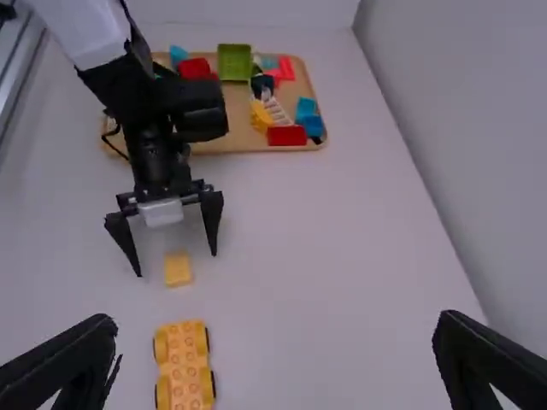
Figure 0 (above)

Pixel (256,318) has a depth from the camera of 42.0 centimetres.
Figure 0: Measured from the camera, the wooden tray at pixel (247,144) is 57.1 centimetres away.
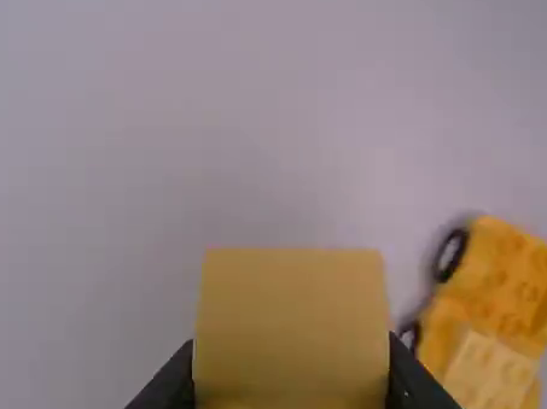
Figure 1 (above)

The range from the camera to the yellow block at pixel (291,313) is 8.3 centimetres.
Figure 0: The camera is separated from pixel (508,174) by 44.5 centimetres.
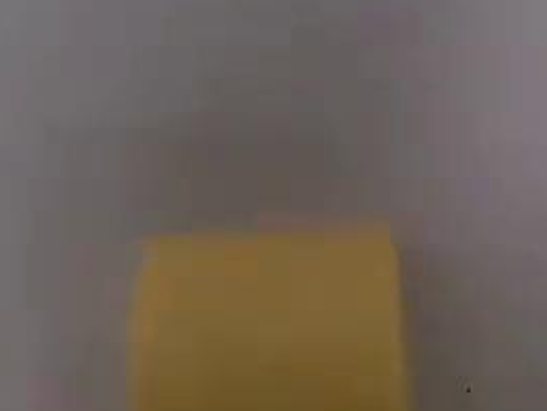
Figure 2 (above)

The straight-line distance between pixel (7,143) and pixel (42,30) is 1.5 centimetres.
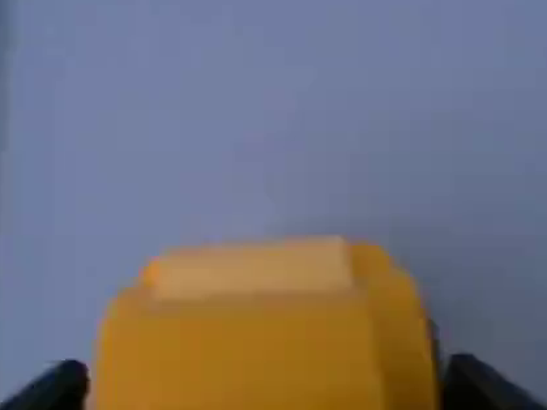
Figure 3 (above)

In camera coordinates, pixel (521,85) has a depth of 14.8 centimetres.
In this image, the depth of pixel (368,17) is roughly 16.0 centimetres.
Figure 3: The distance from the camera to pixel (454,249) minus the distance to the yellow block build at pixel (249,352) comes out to 6.2 centimetres.
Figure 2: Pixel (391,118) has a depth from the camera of 10.4 centimetres.
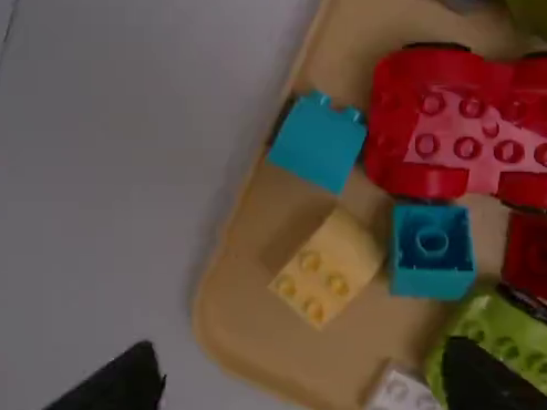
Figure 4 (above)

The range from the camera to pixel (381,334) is 21.1 centimetres.
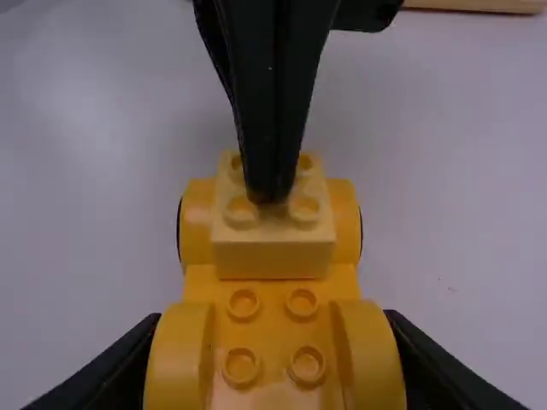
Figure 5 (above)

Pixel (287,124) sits 7.4 centimetres from the camera.
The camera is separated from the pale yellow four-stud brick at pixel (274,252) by 8.9 centimetres.
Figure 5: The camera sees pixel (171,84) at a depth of 21.9 centimetres.
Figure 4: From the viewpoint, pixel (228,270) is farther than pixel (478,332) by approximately 3.7 centimetres.
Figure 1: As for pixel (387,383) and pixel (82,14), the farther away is pixel (82,14).
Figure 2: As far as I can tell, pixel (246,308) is 8.9 centimetres from the camera.
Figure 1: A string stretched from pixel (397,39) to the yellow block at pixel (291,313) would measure 18.5 centimetres.
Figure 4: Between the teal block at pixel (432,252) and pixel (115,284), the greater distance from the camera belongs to pixel (115,284).
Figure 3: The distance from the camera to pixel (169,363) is 7.2 centimetres.
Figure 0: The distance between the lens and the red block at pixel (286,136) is 57.0 centimetres.
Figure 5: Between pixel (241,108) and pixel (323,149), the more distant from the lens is pixel (323,149).
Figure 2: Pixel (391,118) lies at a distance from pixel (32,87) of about 4.6 centimetres.
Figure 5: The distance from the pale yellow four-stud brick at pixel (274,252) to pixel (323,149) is 10.0 centimetres.
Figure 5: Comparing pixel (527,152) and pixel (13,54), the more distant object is pixel (13,54).
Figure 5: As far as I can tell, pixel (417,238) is 13.7 centimetres from the camera.
